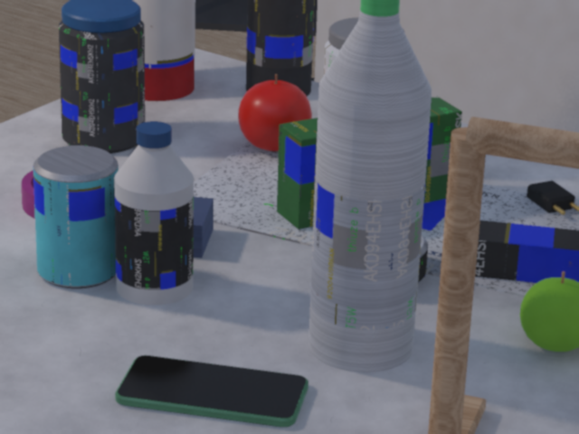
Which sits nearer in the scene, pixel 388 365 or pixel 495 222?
pixel 388 365

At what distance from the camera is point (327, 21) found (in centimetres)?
231.2

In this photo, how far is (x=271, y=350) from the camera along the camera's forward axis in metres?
1.397

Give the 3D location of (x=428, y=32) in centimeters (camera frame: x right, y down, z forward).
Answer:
(18.4, -24.5, 222.1)

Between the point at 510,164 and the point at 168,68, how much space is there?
403 mm

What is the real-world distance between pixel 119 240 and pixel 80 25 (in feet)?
1.093

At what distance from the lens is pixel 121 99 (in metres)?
1.731

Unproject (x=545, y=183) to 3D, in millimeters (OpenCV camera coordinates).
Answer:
(257, -34, 1680)

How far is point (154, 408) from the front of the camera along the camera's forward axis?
1.305 metres

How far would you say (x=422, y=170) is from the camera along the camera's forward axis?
1318mm

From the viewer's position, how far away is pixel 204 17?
9.248ft

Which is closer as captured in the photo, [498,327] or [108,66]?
[498,327]

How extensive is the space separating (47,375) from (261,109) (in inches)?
18.89

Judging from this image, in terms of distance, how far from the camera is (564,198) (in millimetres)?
1651

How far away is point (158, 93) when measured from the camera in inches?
74.53

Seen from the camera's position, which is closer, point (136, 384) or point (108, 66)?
point (136, 384)

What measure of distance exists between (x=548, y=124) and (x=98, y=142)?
2.224ft

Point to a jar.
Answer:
[101,73]
